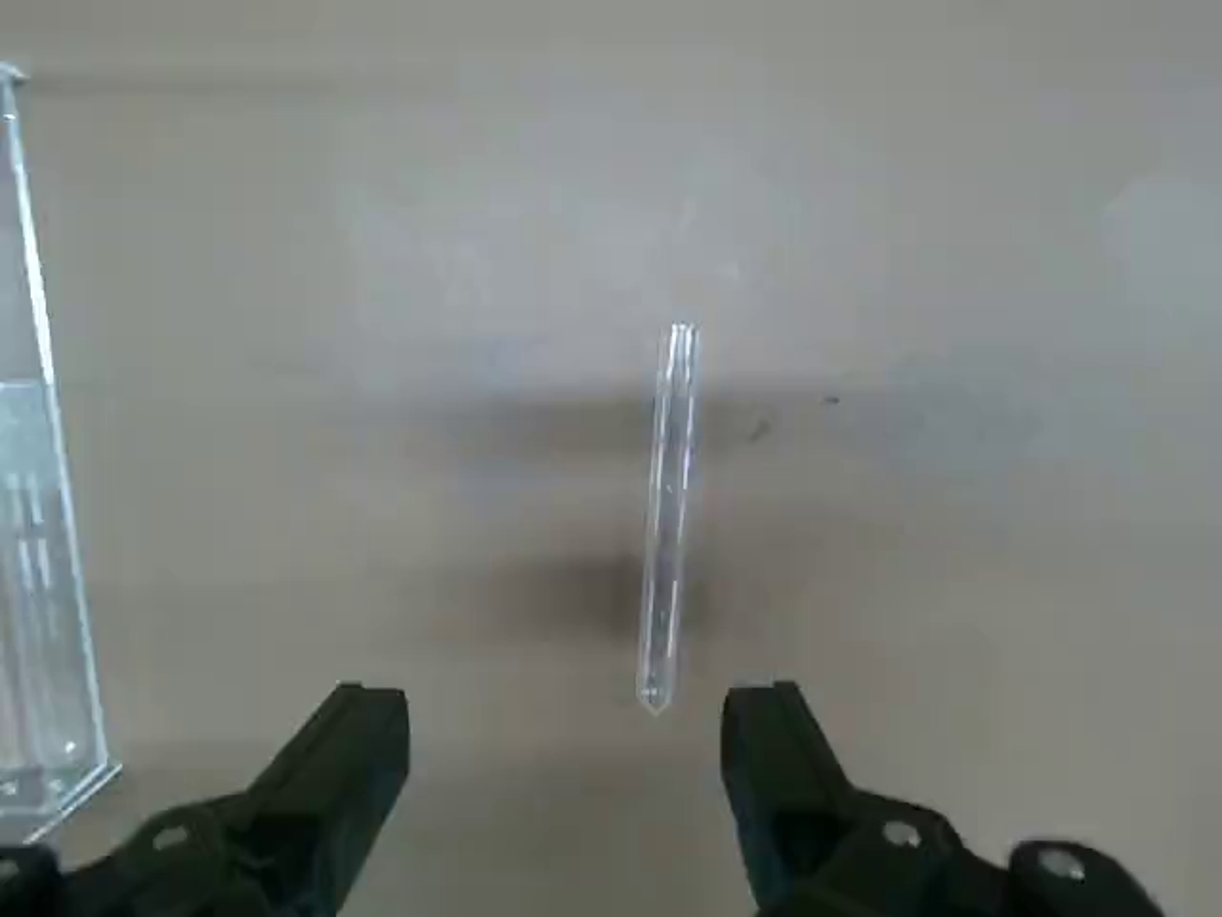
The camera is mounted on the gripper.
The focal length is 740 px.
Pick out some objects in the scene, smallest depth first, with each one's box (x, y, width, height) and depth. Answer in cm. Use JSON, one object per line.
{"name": "clear glass test tube", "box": [638, 323, 61, 391], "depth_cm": 33.1}
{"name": "clear plastic box", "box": [0, 63, 118, 779], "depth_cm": 34.8}

